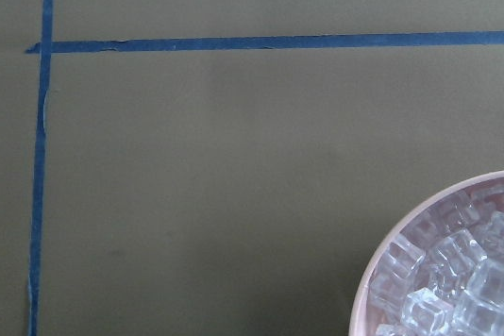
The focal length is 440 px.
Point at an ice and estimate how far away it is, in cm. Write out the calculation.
Location: (426, 314)
Endpoints: (405, 301), (446, 330)
Size in the image = √((446 - 405)² + (330 - 301)²) = 50 px
Actual size ≈ 3.0 cm
Depth = focal length · actual size / size in the image = 440 · 3.0 / 50 = 26.4 cm
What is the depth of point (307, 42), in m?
0.354
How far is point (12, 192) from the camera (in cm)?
37.0
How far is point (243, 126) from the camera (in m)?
0.355
